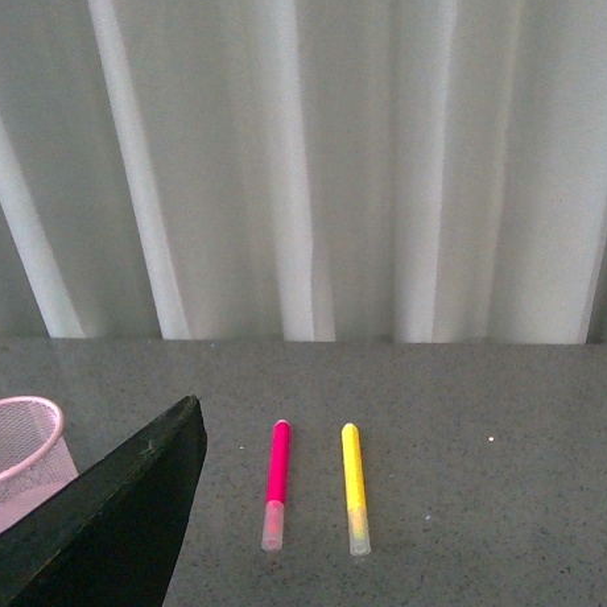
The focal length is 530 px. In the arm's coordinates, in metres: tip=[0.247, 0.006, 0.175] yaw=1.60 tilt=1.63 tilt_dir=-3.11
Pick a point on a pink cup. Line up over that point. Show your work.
Pink cup: pixel (5, 455)
Going straight down, the gripper lands: below the picture
Error right in the picture ≈ -0.282 m
Error up in the picture ≈ 0.208 m
Picture right, in the arm's axes = (cos(yaw), sin(yaw)) = (cos(1.60), sin(1.60)) = (-0.029, 1.000)
Picture up, in the arm's axes = (-sin(yaw), cos(yaw)) = (-1.000, -0.029)
Move = error right · picture right + error up · picture up = -0.282 · (-0.029, 1.000) + 0.208 · (-1.000, -0.029) = (-0.200, -0.288) m
Target = tip + move = (0.247, 0.006) + (-0.200, -0.288) = (0.047, -0.282) m
Distance to move = √((-0.200)² + (-0.288)²) = 0.351 m
Lined up already (within 0.02 m)? 0.351 ≥ 0.02, so no
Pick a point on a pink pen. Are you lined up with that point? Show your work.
Pink pen: pixel (277, 480)
Going straight down, the gripper lands: below the picture
Error right in the picture ≈ -0.095 m
Error up in the picture ≈ 0.250 m
Picture right, in the arm's axes = (cos(yaw), sin(yaw)) = (cos(1.60), sin(1.60)) = (-0.029, 1.000)
Picture up, in the arm's axes = (-sin(yaw), cos(yaw)) = (-1.000, -0.029)
Move = error right · picture right + error up · picture up = -0.095 · (-0.029, 1.000) + 0.250 · (-1.000, -0.029) = (-0.247, -0.102) m
Target = tip + move = (0.247, 0.006) + (-0.247, -0.102) = (0.000, -0.096) m
Distance to move = √((-0.247)² + (-0.102)²) = 0.267 m
Lined up (within 0.02 m)? 0.267 ≥ 0.02, so no
